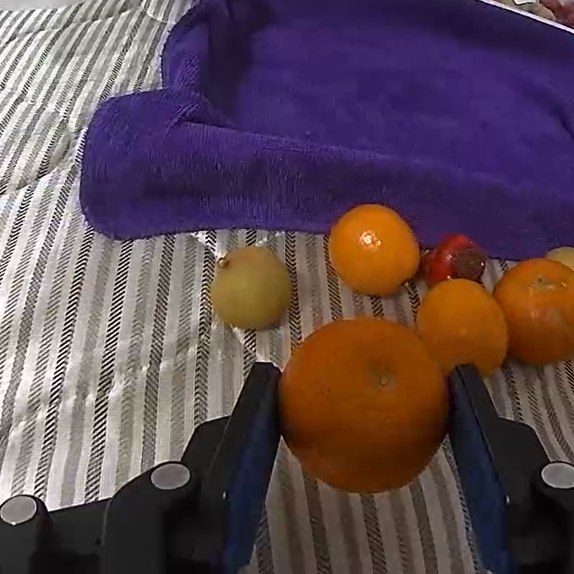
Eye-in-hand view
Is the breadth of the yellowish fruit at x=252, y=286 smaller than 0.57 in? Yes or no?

no

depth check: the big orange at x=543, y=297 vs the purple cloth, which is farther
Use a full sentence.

Given the big orange at x=543, y=297 and the purple cloth, the farther one from the lens is the purple cloth.

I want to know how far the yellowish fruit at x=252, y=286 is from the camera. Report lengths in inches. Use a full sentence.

Measured from the camera, the yellowish fruit at x=252, y=286 is 6.4 in away.

